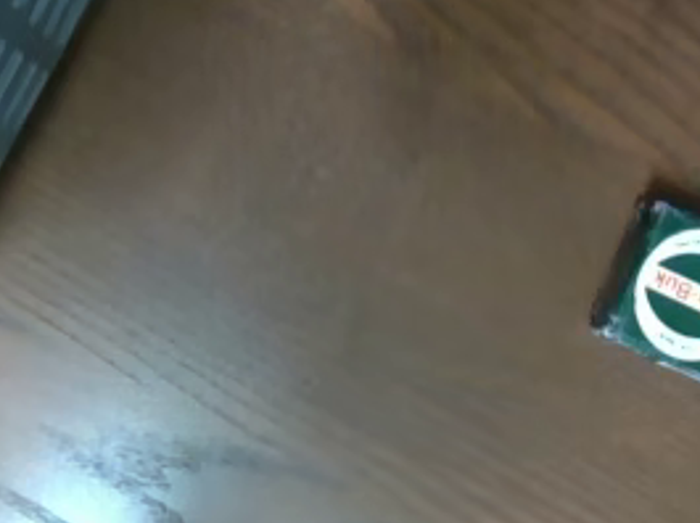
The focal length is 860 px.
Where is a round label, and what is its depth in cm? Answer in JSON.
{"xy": [696, 283], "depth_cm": 36.2}
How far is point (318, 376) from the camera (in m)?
0.380
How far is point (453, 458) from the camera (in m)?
0.389
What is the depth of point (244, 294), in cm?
37.2
